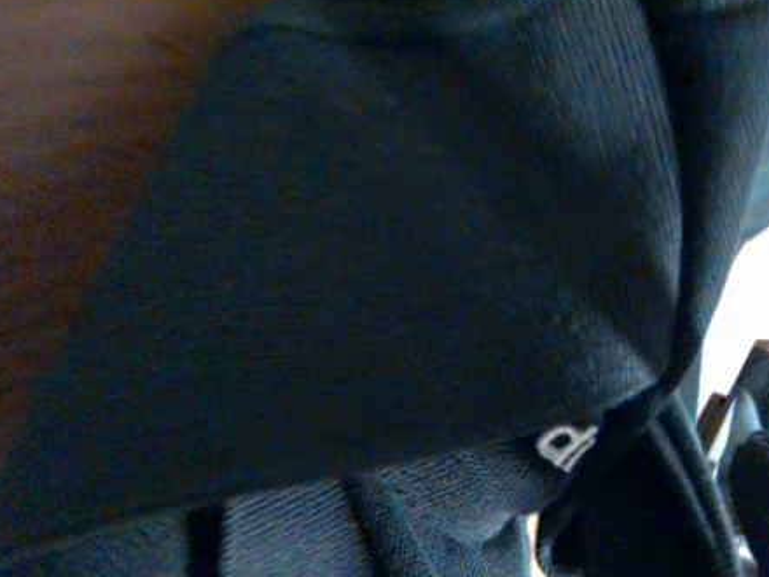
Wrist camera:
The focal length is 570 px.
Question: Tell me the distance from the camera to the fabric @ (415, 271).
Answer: Roughly 8.6 centimeters.

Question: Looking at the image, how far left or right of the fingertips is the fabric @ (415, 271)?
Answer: Something like 0.6 centimeters left.

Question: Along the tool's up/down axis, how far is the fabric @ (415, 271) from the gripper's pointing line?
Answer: Approximately 3.3 centimeters up.

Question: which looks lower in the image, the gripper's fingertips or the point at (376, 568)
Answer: The point at (376, 568) is lower in the image.

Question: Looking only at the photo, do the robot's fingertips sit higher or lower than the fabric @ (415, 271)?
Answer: The robot's fingertips are lower in the photo.

